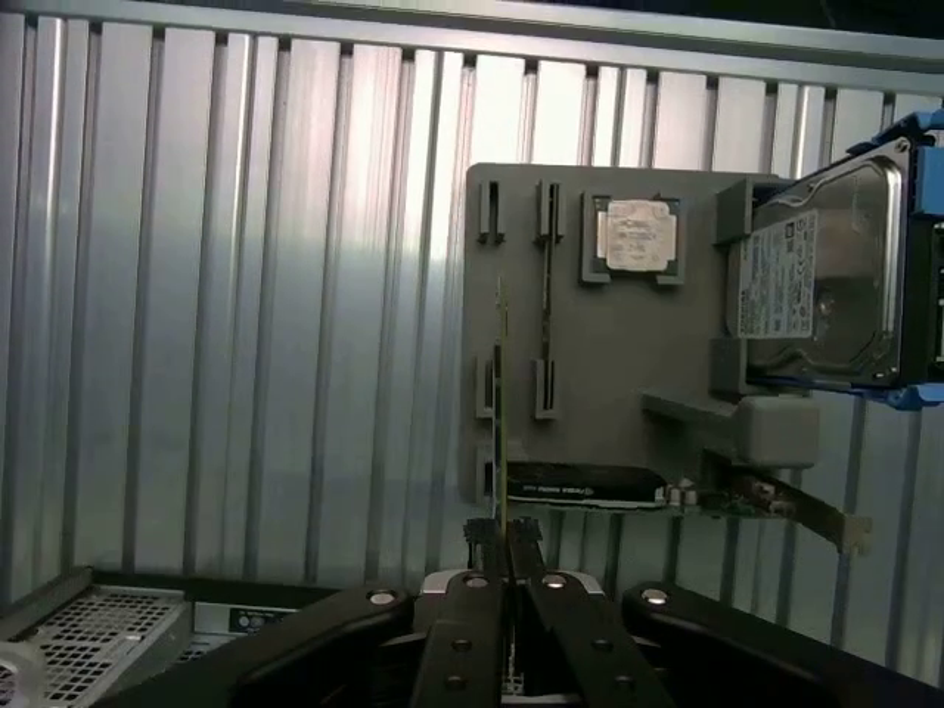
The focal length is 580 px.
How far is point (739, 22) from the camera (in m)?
0.376
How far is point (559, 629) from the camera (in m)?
0.090
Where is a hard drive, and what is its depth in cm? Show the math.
Position in the image: (834, 279)
Edges: (833, 165), (836, 385)
Apparent size = sqrt((836 - 833)^2 + (385 - 165)^2) = 220 px
Actual size: about 10.4 cm
Distance from the camera = focal length * actual size / apparent size = 580 * 10.4 / 220 = 27.4 cm
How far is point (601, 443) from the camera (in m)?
0.370
